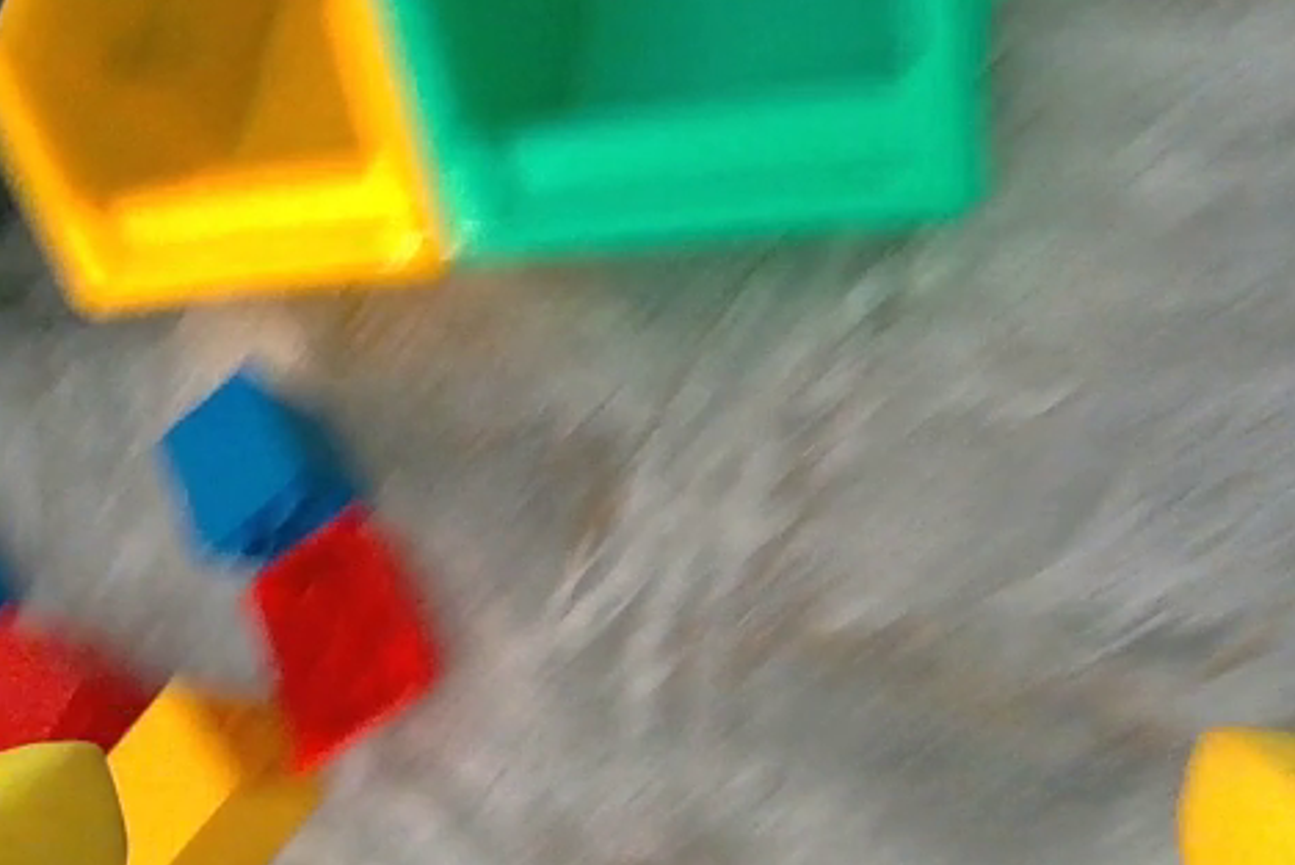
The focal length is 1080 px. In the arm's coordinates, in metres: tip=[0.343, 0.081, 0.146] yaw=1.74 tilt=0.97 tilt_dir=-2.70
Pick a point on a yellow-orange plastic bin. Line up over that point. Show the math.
Yellow-orange plastic bin: pixel (238, 227)
Where the gripper would land: (909, 863)
Error right in the image: about -0.142 m
Error up in the image: about 0.152 m
Image right, in the arm's axes = (cos(yaw), sin(yaw)) = (cos(1.74), sin(1.74)) = (-0.168, 0.986)
Image up, in the arm's axes = (-sin(yaw), cos(yaw)) = (-0.986, -0.168)
Move = error right * image right + error up * image up = -0.142 * (-0.168, 0.986) + 0.152 * (-0.986, -0.168) = (-0.126, -0.166) m
Goal = tip + move = (0.343, 0.081) + (-0.126, -0.166) = (0.217, -0.085) m
Length of the move = sqrt((-0.126)^2 + (-0.166)^2) = 0.208 m
Lined up before the move (within 0.02 m)? 0.208 >= 0.02, so no
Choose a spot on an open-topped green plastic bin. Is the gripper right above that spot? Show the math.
Open-topped green plastic bin: pixel (694, 186)
Where the gripper would land: (909, 863)
Error right in the image: about -0.021 m
Error up in the image: about 0.131 m
Image right, in the arm's axes = (cos(yaw), sin(yaw)) = (cos(1.74), sin(1.74)) = (-0.168, 0.986)
Image up, in the arm's axes = (-sin(yaw), cos(yaw)) = (-0.986, -0.168)
Move = error right * image right + error up * image up = -0.021 * (-0.168, 0.986) + 0.131 * (-0.986, -0.168) = (-0.126, -0.043) m
Goal = tip + move = (0.343, 0.081) + (-0.126, -0.043) = (0.217, 0.038) m
Length of the move = sqrt((-0.126)^2 + (-0.043)^2) = 0.133 m
Lined up (within 0.02 m)? 0.133 >= 0.02, so no
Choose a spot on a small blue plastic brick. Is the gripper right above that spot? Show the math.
Small blue plastic brick: pixel (252, 462)
Where the gripper would land: (909, 863)
Error right in the image: about -0.137 m
Error up in the image: about 0.090 m
Image right, in the arm's axes = (cos(yaw), sin(yaw)) = (cos(1.74), sin(1.74)) = (-0.168, 0.986)
Image up, in the arm's axes = (-sin(yaw), cos(yaw)) = (-0.986, -0.168)
Move = error right * image right + error up * image up = -0.137 * (-0.168, 0.986) + 0.090 * (-0.986, -0.168) = (-0.066, -0.150) m
Goal = tip + move = (0.343, 0.081) + (-0.066, -0.150) = (0.277, -0.069) m
Length of the move = sqrt((-0.066)^2 + (-0.150)^2) = 0.164 m
Lined up (within 0.02 m)? 0.164 >= 0.02, so no
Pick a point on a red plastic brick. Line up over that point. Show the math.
Red plastic brick: pixel (343, 634)
Where the gripper would land: (909, 863)
Error right in the image: about -0.115 m
Error up in the image: about 0.050 m
Image right, in the arm's axes = (cos(yaw), sin(yaw)) = (cos(1.74), sin(1.74)) = (-0.168, 0.986)
Image up, in the arm's axes = (-sin(yaw), cos(yaw)) = (-0.986, -0.168)
Move = error right * image right + error up * image up = -0.115 * (-0.168, 0.986) + 0.050 * (-0.986, -0.168) = (-0.030, -0.122) m
Goal = tip + move = (0.343, 0.081) + (-0.030, -0.122) = (0.313, -0.041) m
Length of the move = sqrt((-0.030)^2 + (-0.122)^2) = 0.126 m
Lined up before the move (within 0.02 m)? 0.126 >= 0.02, so no
